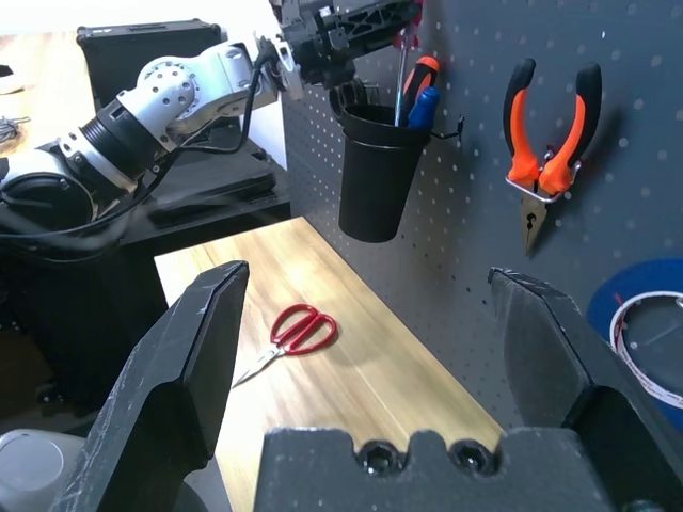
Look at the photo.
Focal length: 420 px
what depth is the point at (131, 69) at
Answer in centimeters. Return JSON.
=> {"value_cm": 138.9}
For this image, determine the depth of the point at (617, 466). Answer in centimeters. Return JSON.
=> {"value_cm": 7.4}
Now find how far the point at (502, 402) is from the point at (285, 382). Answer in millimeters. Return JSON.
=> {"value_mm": 253}
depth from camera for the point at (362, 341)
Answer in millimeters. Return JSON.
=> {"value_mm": 581}
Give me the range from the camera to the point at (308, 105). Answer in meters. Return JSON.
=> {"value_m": 0.684}
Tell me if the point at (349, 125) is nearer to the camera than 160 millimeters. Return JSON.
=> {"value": false}
